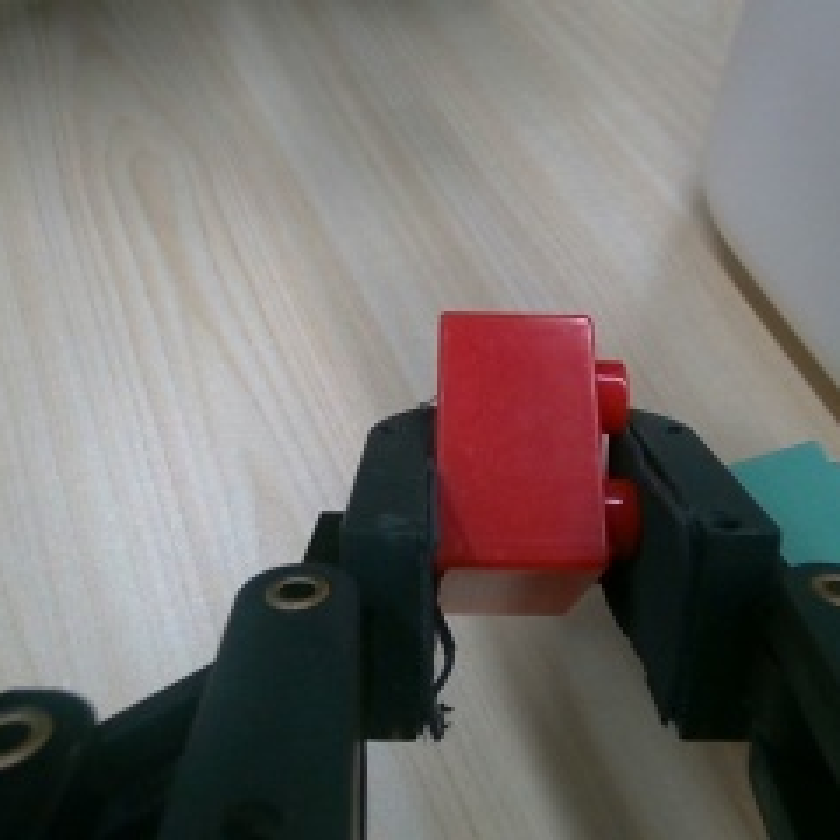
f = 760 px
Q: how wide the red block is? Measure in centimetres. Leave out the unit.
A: 2.0
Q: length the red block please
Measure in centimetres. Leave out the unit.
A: 3.9
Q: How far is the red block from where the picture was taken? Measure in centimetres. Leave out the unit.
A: 9.5
